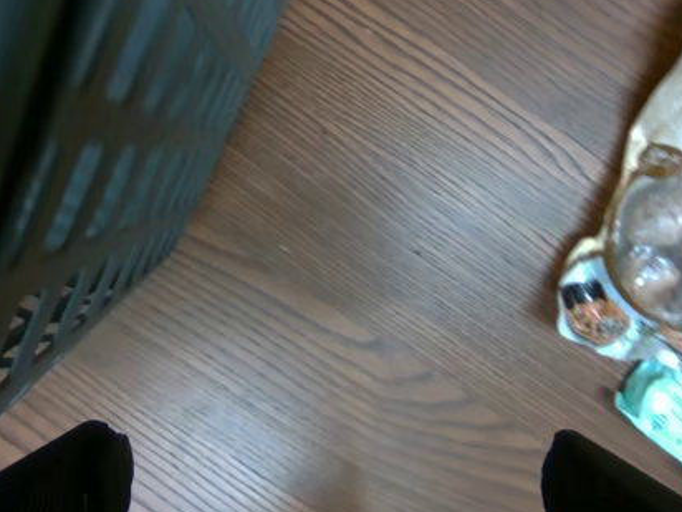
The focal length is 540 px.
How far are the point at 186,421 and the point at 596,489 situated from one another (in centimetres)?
31.1

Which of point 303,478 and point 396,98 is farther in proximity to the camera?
point 303,478

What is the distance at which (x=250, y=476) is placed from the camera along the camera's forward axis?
35.1 centimetres

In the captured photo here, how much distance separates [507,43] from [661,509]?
29.5 centimetres

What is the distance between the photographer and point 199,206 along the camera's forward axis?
32.6 cm

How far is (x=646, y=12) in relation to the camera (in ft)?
1.01

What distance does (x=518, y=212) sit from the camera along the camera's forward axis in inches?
12.74

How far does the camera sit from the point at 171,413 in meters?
0.35

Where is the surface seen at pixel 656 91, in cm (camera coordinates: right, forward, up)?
(16.9, 29.1, 8.8)

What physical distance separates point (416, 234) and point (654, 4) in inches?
7.33

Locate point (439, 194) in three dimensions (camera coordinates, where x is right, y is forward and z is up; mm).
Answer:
(59, 323, 37)

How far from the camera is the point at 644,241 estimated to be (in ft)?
0.98

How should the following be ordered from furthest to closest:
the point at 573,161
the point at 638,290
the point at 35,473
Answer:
the point at 573,161
the point at 638,290
the point at 35,473

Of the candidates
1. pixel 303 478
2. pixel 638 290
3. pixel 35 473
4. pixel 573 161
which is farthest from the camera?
pixel 303 478

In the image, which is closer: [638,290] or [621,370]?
[638,290]

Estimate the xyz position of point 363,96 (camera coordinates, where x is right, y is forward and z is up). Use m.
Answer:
(0.013, 0.316, 0.093)

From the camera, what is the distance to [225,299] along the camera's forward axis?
0.34 m

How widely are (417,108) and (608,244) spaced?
133 mm

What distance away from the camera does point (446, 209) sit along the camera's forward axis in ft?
1.06

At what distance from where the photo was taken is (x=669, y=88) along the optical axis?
0.29m

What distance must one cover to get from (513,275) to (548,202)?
0.05m

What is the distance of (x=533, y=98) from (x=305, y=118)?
0.438ft
